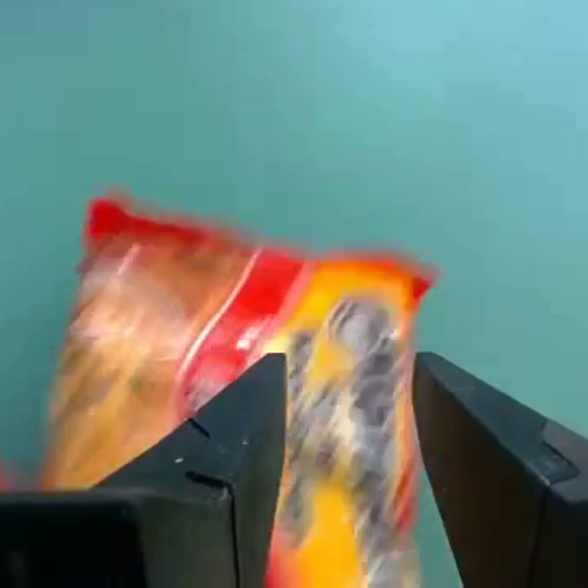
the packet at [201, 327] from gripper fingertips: 6 cm
